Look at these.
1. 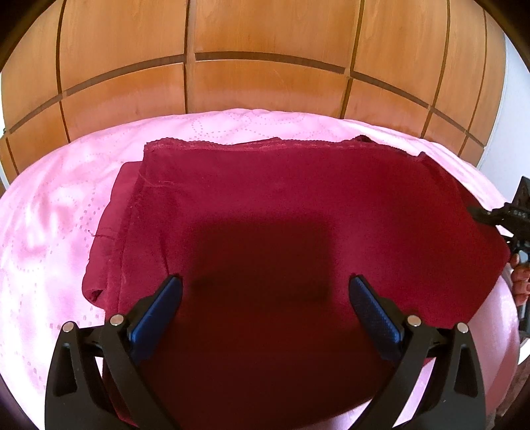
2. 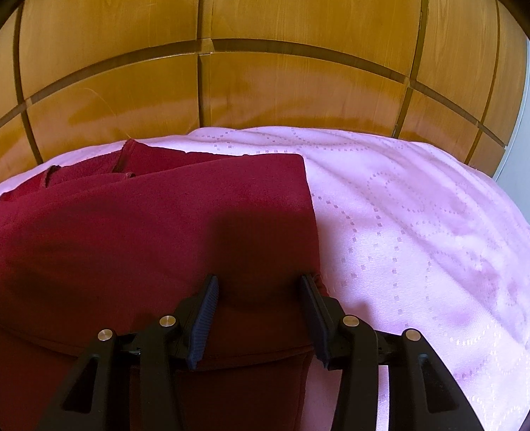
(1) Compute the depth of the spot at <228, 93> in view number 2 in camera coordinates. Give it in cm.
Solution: About 29.4 cm from the camera.
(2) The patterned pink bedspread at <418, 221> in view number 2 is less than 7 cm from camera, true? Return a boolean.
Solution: False
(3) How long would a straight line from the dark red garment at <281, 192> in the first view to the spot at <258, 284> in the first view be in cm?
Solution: Best guess: 7.7 cm.
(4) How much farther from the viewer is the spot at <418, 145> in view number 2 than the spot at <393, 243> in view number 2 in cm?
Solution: By about 23.5 cm.
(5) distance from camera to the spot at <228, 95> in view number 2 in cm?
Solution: It's roughly 29.5 cm from the lens.
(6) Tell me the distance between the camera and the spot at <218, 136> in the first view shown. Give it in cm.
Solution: The spot at <218, 136> in the first view shown sits about 28.0 cm away.
